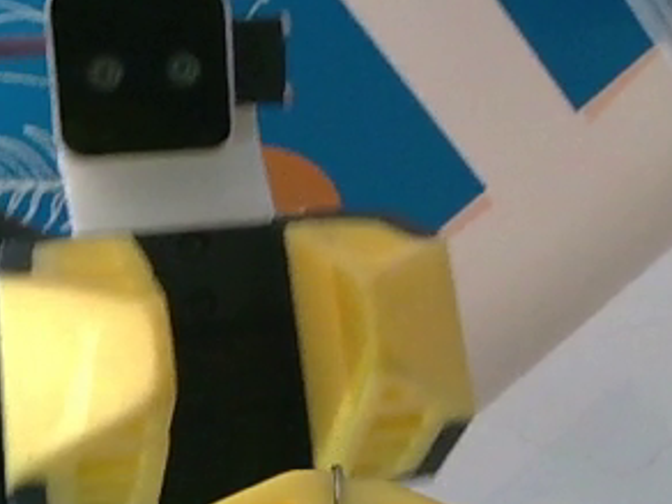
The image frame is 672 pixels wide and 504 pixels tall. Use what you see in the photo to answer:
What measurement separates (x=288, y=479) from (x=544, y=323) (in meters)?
0.81

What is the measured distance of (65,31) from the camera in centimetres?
20.3

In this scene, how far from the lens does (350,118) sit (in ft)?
2.57

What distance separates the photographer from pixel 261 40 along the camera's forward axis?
222 mm

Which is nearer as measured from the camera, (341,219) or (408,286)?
(408,286)

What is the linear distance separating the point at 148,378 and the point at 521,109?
2.375 feet

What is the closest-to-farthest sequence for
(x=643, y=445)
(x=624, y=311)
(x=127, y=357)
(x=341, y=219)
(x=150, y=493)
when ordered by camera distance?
1. (x=127, y=357)
2. (x=150, y=493)
3. (x=341, y=219)
4. (x=643, y=445)
5. (x=624, y=311)

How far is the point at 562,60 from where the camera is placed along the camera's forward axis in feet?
2.66

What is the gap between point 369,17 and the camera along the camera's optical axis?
0.76 m

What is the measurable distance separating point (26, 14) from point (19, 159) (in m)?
0.12

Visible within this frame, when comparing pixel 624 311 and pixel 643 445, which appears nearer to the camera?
pixel 643 445

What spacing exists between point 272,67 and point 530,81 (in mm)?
624

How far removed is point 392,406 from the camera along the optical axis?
0.15 metres

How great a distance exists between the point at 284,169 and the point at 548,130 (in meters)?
0.25

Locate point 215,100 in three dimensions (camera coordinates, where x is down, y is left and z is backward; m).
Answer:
(-0.037, 0.029, -0.218)

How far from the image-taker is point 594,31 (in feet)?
2.66

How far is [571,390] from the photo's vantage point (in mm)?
746

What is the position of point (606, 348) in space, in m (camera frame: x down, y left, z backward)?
(0.079, -0.224, -0.757)

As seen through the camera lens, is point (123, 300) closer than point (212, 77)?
Yes

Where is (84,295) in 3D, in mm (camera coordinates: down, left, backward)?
(7, 39, -140)

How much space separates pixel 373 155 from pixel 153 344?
0.67 m

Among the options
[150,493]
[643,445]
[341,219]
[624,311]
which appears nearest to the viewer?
[150,493]

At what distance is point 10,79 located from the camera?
0.71 meters
